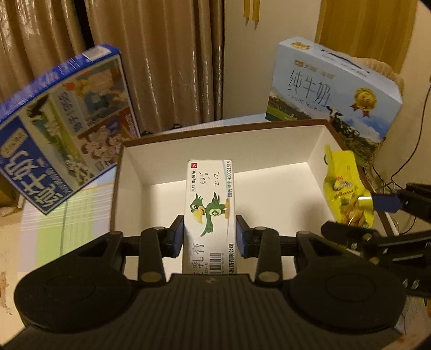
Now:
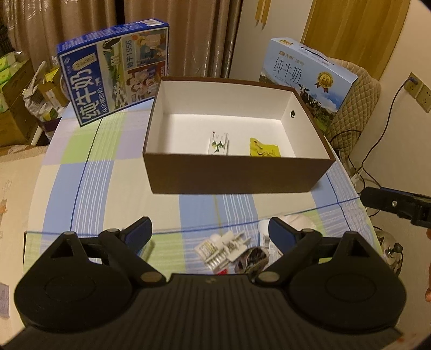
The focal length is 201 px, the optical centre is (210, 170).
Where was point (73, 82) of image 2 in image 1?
[11, 172]
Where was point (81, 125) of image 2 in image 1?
[45, 213]
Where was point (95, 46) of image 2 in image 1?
[17, 118]
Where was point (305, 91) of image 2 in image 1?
[336, 116]
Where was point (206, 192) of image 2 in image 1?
hidden
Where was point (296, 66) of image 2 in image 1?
[322, 82]
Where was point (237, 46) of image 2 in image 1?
[226, 52]
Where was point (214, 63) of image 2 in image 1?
[203, 75]
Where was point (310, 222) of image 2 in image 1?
hidden
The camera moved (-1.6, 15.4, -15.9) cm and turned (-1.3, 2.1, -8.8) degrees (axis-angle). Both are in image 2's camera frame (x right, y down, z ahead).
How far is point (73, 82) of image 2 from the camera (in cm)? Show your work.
Same point in image 1: (11, 172)
Lens distortion: too large to triangulate
Depth ≈ 35.5 cm
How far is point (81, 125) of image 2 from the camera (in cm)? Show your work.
Same point in image 1: (45, 213)
Lens distortion: too large to triangulate
Depth ≈ 45.7 cm
